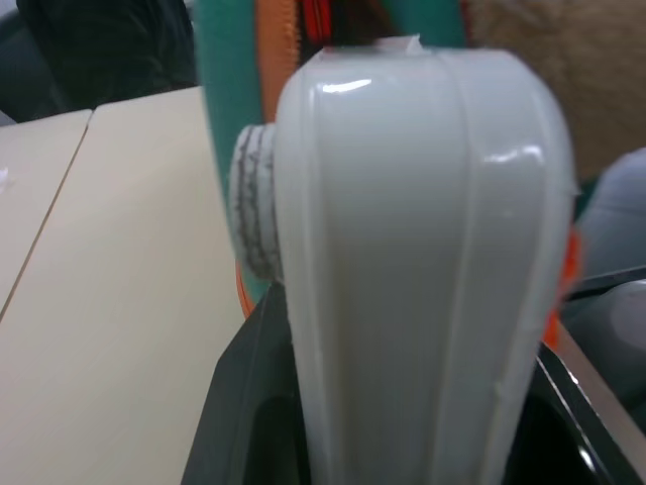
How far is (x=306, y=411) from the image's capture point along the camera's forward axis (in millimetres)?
59

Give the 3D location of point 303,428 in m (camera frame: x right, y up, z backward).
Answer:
(-0.003, -0.028, -0.059)

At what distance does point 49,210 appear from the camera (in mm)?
372

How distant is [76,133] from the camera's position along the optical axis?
0.473 metres

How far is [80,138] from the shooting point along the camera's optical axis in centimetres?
46.4

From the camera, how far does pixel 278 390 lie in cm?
5.9

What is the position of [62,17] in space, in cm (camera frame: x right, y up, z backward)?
(-54.1, 47.0, -81.2)

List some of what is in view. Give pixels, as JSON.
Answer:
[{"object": "box", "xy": [424, 253]}]

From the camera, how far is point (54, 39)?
2.613ft

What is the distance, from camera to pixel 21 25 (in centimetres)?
77.2

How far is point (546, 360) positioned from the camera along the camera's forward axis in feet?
0.222
